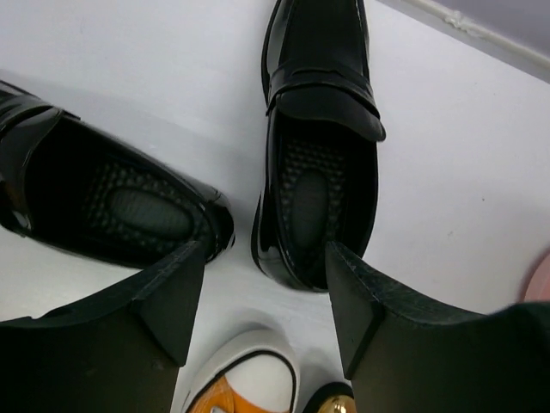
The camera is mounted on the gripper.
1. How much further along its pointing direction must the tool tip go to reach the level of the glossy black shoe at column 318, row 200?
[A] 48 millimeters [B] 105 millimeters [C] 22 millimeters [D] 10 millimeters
B
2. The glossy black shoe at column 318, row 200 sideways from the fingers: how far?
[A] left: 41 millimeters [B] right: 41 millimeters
B
